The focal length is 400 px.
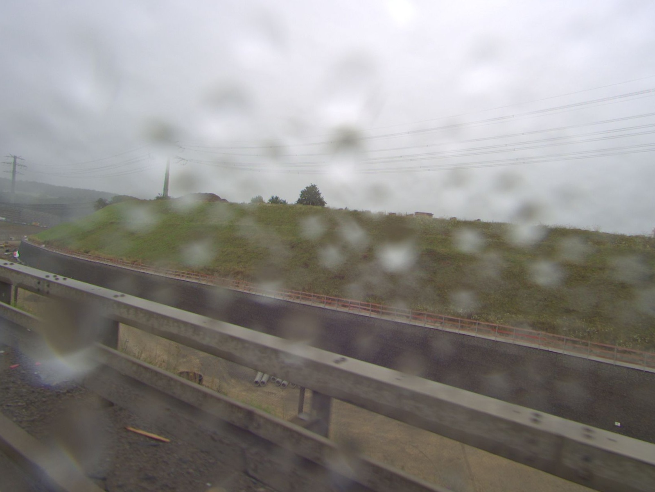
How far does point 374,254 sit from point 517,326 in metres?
23.5

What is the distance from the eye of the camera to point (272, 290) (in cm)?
5333

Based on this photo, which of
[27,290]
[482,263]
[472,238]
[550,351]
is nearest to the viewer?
[27,290]

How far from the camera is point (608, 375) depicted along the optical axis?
1182 inches

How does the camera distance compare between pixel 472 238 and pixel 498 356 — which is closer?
pixel 498 356

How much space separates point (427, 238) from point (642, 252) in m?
25.1

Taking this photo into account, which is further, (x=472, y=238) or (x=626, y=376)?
(x=472, y=238)

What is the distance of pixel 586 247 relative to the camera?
44.9 metres

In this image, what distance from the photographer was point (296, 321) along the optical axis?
4994 cm

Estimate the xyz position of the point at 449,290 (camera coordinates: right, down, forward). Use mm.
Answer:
(13967, 4810, 45180)

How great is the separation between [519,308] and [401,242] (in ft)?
70.3

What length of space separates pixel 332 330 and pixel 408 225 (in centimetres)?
2659

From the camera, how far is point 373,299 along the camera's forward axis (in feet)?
155

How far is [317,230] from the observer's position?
70577 mm

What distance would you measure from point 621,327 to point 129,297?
7687cm

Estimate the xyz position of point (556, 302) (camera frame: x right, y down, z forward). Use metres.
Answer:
(22.84, 5.37, 38.64)

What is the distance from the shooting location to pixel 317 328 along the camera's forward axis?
156 ft

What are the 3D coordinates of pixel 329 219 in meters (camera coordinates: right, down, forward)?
(0.48, -4.89, 77.92)

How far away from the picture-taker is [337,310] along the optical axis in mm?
46597

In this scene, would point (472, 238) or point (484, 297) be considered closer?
point (484, 297)

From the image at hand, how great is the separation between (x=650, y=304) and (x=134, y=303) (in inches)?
3018

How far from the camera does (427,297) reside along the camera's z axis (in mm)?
45366

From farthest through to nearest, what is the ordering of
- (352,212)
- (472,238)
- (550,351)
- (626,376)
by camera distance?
1. (352,212)
2. (472,238)
3. (550,351)
4. (626,376)
